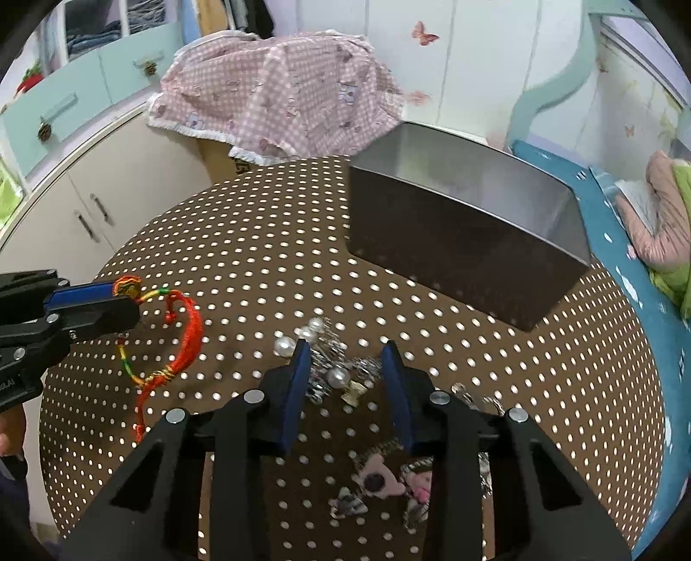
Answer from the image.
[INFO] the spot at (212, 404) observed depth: 12.0 centimetres
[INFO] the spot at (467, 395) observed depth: 12.0 centimetres
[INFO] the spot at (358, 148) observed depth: 98.9 centimetres
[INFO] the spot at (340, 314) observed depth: 15.4 centimetres
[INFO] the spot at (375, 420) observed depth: 11.7 centimetres
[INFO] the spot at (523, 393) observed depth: 11.8 centimetres
